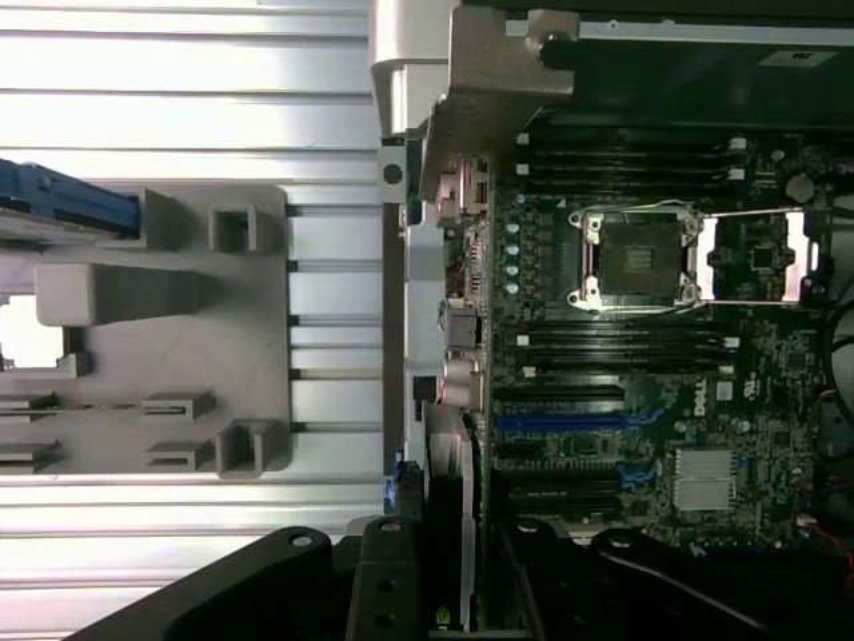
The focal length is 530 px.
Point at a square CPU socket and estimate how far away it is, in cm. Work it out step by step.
Pixel: (638, 254)
Edges: (600, 256), (683, 260)
Size in pixels = sqrt((683 - 600)^2 + (260 - 256)^2) = 83 px
True size ≈ 5.9 cm
Distance = focal length * true size / size in pixels = 530 * 5.9 / 83 = 37.7 cm
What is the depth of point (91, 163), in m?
0.374
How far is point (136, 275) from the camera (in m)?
0.281
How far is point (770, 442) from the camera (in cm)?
38.6
